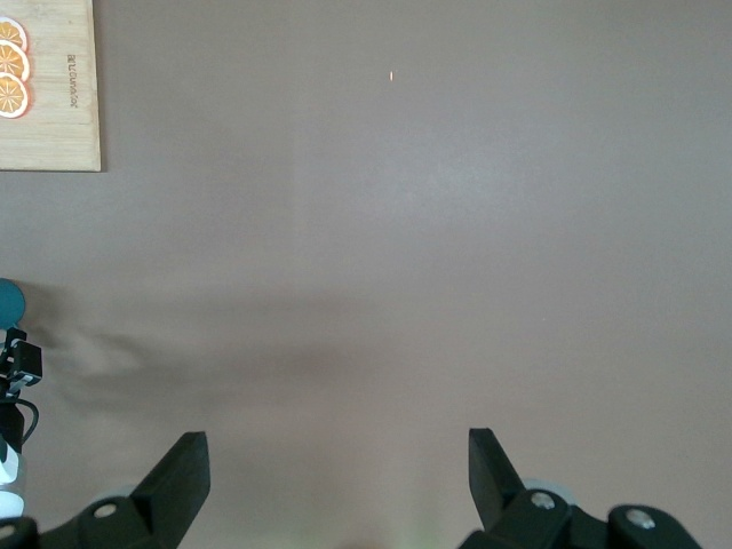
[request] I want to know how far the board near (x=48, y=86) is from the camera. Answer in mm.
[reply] approximately 610 millimeters
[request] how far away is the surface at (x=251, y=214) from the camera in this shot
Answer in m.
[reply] approximately 0.640 meters
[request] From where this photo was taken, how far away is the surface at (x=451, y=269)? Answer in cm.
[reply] approximately 64.7 centimeters
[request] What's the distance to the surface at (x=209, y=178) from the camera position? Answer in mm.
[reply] approximately 635 millimeters
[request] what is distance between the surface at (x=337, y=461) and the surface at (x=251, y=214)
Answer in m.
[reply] approximately 0.396 meters
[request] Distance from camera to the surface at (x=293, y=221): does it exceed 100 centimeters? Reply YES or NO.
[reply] NO
